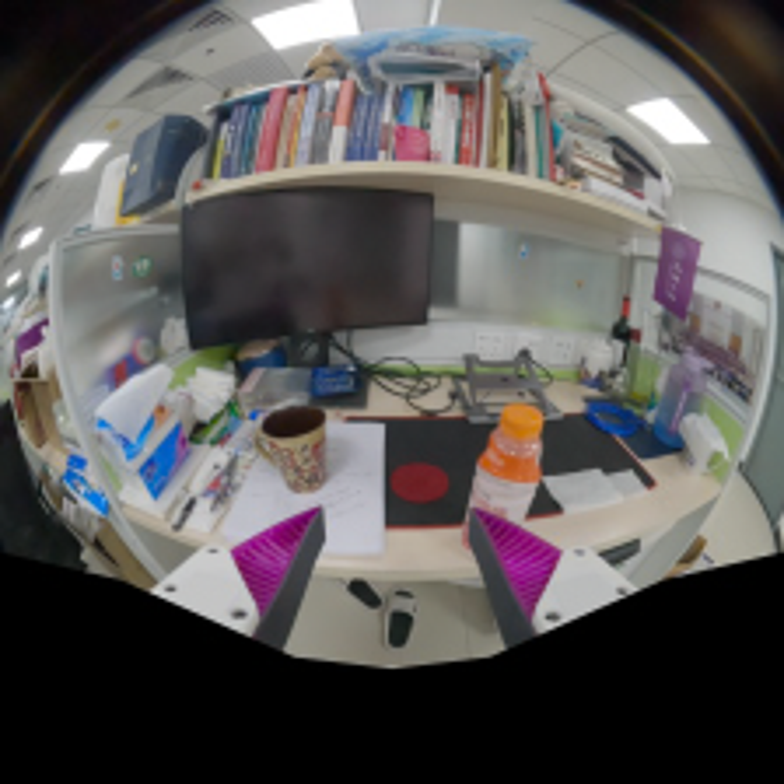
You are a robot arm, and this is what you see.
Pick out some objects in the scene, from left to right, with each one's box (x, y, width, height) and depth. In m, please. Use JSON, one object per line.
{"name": "black computer monitor", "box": [182, 189, 252, 161], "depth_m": 0.558}
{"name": "white paper sheet", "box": [220, 420, 165, 136], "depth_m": 0.406}
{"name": "brown patterned mug", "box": [256, 406, 70, 88], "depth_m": 0.355}
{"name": "black desk mat", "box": [354, 416, 300, 112], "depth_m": 0.556}
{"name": "metal laptop stand", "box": [452, 350, 112, 74], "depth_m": 0.741}
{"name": "orange plastic bottle", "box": [469, 402, 73, 120], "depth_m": 0.255}
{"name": "blue cable coil", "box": [584, 402, 60, 36], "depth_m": 0.600}

